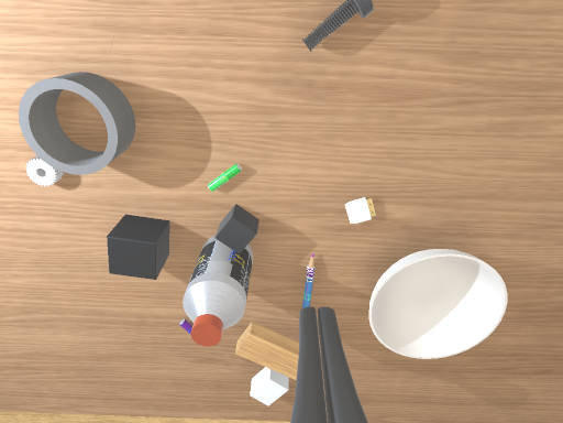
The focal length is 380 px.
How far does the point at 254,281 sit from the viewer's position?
1.666 ft

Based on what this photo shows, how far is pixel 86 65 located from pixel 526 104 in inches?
18.06

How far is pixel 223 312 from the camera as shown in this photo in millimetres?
381

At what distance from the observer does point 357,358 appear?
1.865ft

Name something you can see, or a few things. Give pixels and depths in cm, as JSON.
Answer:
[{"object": "battery", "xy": [224, 177], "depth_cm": 43.0}, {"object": "cube", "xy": [238, 229], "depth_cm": 43.2}, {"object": "bottle", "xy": [217, 291], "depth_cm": 38.5}, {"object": "bolt", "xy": [338, 20], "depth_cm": 34.7}, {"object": "block", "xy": [139, 247], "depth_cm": 42.2}, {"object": "pencil", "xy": [309, 282], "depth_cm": 49.5}]

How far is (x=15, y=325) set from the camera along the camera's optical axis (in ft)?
1.817

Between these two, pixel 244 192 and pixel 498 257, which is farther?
pixel 498 257

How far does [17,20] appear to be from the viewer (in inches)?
14.59

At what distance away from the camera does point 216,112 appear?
40.7 cm

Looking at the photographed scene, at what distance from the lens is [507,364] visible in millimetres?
567

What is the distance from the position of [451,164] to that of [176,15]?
330 millimetres

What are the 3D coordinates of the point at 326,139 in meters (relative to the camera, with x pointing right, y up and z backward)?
(0.049, 0.080, -0.417)

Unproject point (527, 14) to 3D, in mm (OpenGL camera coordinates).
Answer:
(233, 186, -359)

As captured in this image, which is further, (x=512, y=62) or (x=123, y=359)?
(x=123, y=359)

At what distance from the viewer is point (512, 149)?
1.371ft

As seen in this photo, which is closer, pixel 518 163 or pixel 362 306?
pixel 518 163

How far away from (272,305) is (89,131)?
1.036 ft

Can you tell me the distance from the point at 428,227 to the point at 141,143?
1.161 ft
